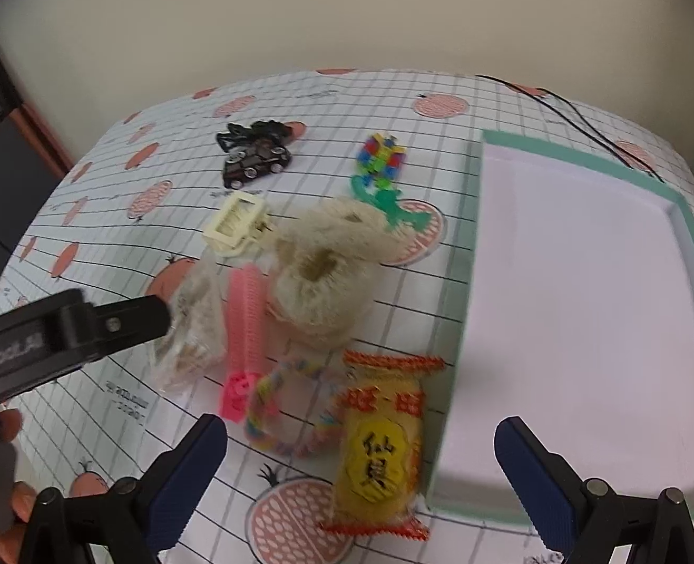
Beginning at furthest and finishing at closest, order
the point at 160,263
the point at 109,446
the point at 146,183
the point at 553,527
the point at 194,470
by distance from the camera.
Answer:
the point at 146,183 → the point at 160,263 → the point at 109,446 → the point at 194,470 → the point at 553,527

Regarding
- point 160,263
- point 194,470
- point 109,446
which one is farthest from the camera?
point 160,263

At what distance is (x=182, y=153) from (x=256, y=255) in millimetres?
283

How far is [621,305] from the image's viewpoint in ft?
0.571

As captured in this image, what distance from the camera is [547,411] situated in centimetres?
15.2

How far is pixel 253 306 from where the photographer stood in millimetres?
206

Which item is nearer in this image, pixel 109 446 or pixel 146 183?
pixel 109 446

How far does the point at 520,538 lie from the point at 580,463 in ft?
0.186

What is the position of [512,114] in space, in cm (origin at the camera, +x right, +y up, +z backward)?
(19.7, 21.1, -32.1)

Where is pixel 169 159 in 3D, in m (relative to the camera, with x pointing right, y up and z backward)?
(-0.262, 0.189, -0.408)

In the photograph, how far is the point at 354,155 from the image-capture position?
1.015ft

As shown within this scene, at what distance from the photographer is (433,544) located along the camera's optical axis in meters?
0.127

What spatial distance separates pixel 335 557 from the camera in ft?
0.430

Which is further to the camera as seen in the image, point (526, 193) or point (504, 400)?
point (526, 193)

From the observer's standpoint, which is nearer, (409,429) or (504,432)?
(504,432)

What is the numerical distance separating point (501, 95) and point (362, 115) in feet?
0.638

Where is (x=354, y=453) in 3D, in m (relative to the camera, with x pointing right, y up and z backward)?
(0.003, -0.082, -0.141)

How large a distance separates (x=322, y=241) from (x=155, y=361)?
5.17 inches

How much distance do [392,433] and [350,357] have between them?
5.4cm

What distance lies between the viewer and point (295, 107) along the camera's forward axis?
1.322 ft

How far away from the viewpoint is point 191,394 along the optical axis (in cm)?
20.2

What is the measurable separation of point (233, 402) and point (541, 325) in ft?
0.652

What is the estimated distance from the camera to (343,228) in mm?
188
